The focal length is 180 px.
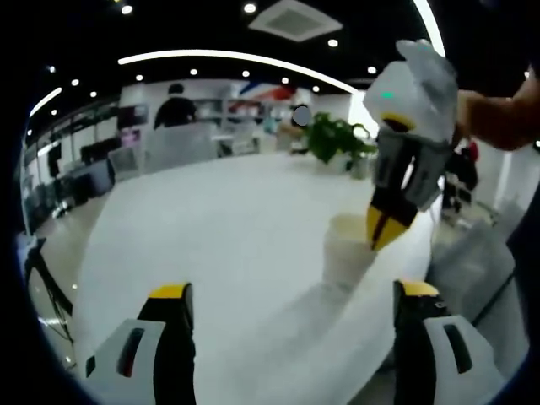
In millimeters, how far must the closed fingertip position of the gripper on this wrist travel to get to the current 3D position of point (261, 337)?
130

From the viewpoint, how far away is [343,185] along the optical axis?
2.408ft

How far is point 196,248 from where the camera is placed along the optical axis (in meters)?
0.323

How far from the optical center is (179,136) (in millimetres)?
915

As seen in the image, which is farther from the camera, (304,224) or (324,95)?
(324,95)

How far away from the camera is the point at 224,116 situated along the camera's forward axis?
458.9 centimetres

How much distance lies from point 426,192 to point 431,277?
26.9 cm

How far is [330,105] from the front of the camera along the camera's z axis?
5.865m

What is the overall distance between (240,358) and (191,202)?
473 millimetres

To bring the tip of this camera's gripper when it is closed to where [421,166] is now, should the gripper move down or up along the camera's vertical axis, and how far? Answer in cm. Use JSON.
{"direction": "up", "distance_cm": 8.8}

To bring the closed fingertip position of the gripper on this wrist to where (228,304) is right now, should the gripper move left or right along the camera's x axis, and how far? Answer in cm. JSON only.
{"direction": "left", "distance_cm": 8.4}

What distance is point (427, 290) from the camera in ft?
0.239

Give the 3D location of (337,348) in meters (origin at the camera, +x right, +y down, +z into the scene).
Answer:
(0.062, 0.175, 0.168)

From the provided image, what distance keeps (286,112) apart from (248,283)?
6.494 meters

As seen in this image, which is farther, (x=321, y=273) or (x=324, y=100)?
(x=324, y=100)

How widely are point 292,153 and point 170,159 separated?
2.831 ft

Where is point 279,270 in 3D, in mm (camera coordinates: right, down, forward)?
(-15, 108, 295)

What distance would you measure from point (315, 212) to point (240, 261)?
10.23 inches

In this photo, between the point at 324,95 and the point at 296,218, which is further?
the point at 324,95

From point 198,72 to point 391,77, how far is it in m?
5.737

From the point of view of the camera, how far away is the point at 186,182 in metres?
0.671

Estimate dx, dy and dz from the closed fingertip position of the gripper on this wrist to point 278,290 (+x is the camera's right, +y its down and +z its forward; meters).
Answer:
(-0.012, 0.077, 0.130)

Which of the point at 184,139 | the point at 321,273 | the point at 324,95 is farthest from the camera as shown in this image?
the point at 324,95

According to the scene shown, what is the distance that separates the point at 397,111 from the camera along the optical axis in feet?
0.305

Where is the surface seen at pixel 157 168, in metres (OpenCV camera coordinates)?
(-0.791, -0.236, 0.855)

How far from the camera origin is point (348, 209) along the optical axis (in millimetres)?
519

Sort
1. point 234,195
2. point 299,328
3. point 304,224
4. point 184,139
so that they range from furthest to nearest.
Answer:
1. point 184,139
2. point 234,195
3. point 304,224
4. point 299,328
